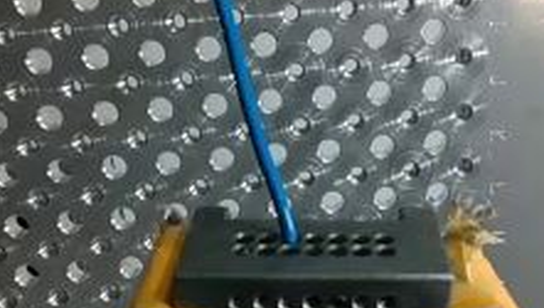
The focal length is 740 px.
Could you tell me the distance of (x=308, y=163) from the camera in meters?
0.276

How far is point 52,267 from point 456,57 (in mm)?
172

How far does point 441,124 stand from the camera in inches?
10.64

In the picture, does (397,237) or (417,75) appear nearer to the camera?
(397,237)

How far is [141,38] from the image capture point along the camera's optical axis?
268 mm

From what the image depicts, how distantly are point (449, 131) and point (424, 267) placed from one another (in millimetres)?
164

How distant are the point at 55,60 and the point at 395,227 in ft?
0.594

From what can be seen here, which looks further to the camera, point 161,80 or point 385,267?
point 161,80

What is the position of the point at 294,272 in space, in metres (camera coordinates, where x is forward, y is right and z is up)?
(0.115, 0.003, -0.019)

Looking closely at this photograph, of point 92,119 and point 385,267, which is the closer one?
point 385,267

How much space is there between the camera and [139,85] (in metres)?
0.272

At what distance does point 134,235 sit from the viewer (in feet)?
0.933

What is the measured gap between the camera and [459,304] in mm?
116

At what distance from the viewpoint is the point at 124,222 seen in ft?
0.932

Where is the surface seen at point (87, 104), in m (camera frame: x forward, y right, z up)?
(0.274, -0.067, 0.018)

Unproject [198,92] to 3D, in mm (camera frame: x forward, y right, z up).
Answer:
(271, -27, 22)

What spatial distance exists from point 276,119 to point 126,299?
0.093 metres

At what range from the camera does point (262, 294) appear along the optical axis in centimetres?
11.7

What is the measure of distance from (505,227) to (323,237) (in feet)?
0.573

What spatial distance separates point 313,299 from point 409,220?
0.023m

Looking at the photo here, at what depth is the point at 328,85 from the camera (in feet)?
0.882
